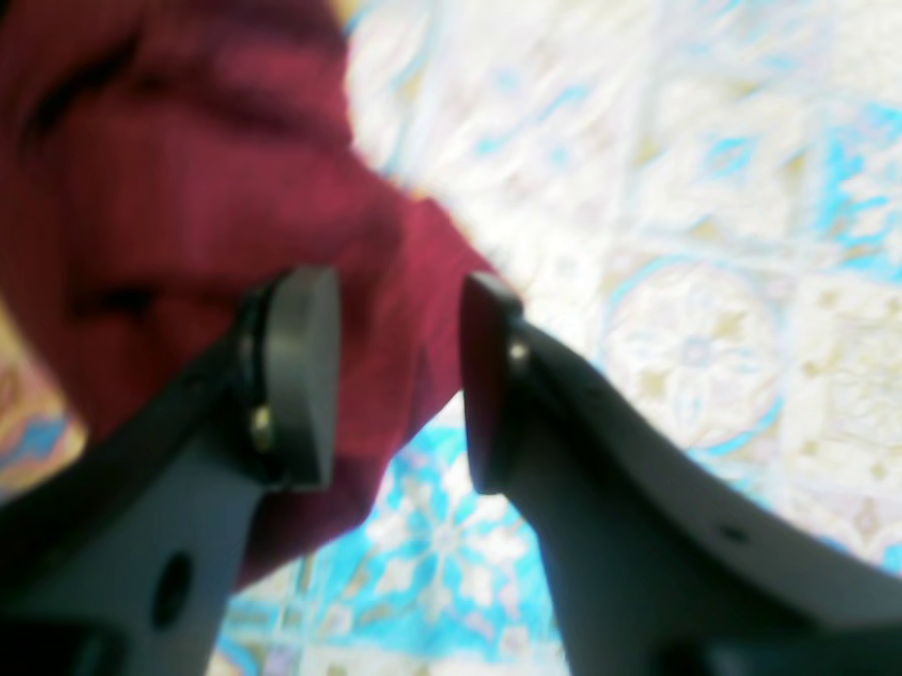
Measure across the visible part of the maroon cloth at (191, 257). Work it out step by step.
True size ~ 14.8 cm
Edges: (42, 356), (352, 152)
Size in pixels = sqrt((352 - 42)**2 + (356 - 152)**2) = 371 px
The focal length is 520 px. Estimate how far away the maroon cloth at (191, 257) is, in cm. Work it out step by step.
Depth = focal length * true size / size in pixels = 520 * 14.8 / 371 = 20.7 cm
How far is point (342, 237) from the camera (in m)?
0.196
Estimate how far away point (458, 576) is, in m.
0.209
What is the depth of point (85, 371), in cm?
19.2
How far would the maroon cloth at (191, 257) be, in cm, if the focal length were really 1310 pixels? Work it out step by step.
Depth = focal length * true size / size in pixels = 1310 * 14.8 / 371 = 52.3 cm
